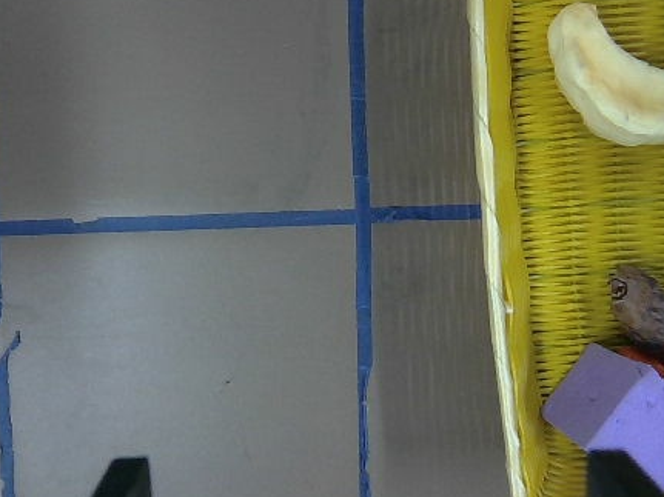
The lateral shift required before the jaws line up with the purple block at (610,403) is 157 mm right.
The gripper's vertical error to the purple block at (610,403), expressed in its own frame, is 77 mm down.
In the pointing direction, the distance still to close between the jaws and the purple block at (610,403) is 243 mm.
